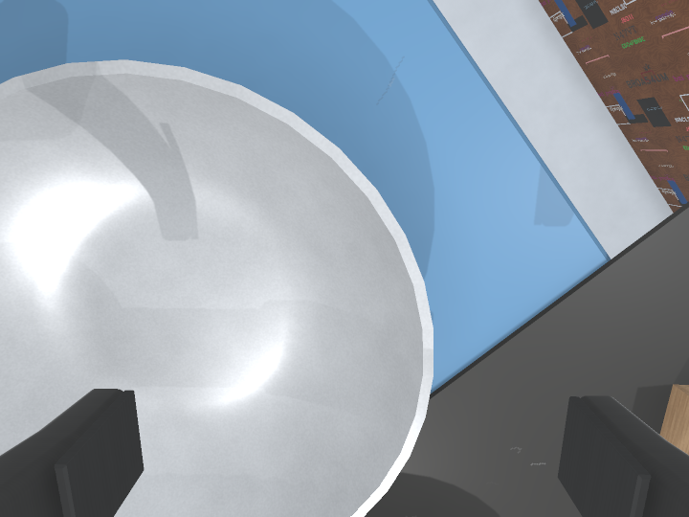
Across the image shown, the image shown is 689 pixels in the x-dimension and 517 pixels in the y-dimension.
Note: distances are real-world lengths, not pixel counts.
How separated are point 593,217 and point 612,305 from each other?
759mm

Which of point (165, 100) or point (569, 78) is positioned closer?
point (165, 100)

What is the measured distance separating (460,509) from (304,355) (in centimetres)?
9.1

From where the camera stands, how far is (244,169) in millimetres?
130

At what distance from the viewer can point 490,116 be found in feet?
0.453

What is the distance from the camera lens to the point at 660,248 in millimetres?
146

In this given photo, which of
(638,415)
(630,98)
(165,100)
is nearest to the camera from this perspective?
(165,100)

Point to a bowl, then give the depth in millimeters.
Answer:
(207, 291), 150 millimeters

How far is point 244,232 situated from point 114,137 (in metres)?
0.046

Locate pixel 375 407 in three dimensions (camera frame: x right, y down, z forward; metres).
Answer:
(0.010, 0.048, 0.139)

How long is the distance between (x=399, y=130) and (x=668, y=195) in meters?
0.856

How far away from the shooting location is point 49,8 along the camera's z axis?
0.131 metres

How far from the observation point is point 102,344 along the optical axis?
15.5 cm

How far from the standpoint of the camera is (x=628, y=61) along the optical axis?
0.631m

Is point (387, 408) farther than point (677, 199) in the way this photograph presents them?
No

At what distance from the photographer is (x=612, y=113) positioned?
75.4 centimetres

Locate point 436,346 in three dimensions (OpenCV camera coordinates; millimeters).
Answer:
(34, 32, 158)

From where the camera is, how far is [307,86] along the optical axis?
0.447 ft
